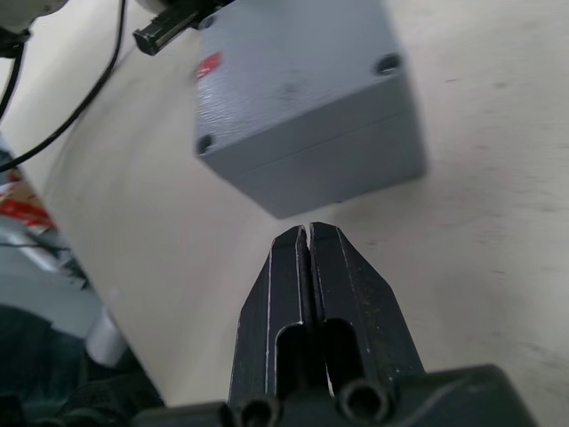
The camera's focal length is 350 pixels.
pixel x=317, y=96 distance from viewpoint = 9.5 cm
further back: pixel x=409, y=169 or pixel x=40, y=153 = Pixel x=40, y=153
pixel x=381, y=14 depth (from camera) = 9.7 cm
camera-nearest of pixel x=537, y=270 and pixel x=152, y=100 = Pixel x=537, y=270
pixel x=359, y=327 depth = 6.0 cm
